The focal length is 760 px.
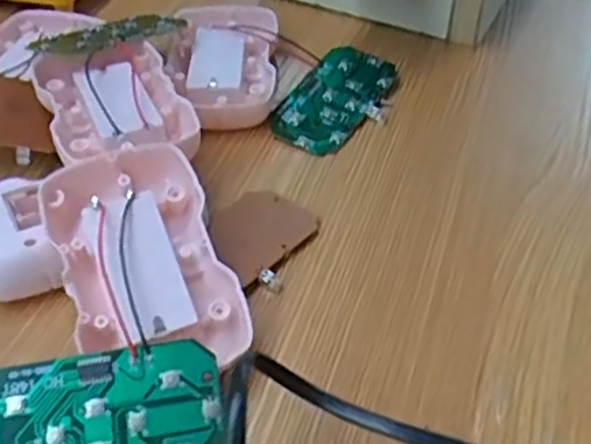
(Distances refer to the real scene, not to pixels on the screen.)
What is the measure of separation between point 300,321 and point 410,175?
9.5cm

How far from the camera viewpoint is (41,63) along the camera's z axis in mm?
335

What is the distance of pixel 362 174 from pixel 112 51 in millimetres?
125

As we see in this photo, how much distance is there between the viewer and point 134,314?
250 millimetres

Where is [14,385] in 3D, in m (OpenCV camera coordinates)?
(-0.086, 0.050, 0.236)

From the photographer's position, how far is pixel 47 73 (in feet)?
1.107

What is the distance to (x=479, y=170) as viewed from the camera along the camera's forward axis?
344mm

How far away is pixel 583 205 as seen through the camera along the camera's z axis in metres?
0.322

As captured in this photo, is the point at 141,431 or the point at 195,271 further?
the point at 195,271

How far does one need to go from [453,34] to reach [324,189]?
13.8cm

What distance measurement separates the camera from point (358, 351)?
271 mm

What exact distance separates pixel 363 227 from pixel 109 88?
120 mm

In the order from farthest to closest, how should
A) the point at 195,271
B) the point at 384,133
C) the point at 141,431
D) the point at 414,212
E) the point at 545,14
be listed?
the point at 545,14 > the point at 384,133 > the point at 414,212 > the point at 195,271 > the point at 141,431

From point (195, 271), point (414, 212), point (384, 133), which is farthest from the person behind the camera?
point (384, 133)

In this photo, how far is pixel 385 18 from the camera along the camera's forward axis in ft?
1.363

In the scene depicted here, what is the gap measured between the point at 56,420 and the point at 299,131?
0.566 ft

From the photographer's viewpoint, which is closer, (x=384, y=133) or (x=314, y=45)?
(x=384, y=133)

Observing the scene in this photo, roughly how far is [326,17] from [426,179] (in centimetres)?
14.2

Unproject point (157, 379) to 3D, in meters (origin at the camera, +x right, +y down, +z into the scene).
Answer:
(-0.043, 0.049, 0.239)

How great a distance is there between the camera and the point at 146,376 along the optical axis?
9.41 inches

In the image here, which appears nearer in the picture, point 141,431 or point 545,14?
point 141,431

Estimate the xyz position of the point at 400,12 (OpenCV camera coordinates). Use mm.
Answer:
(57, -114, 408)

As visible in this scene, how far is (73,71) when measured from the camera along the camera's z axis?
0.339 m
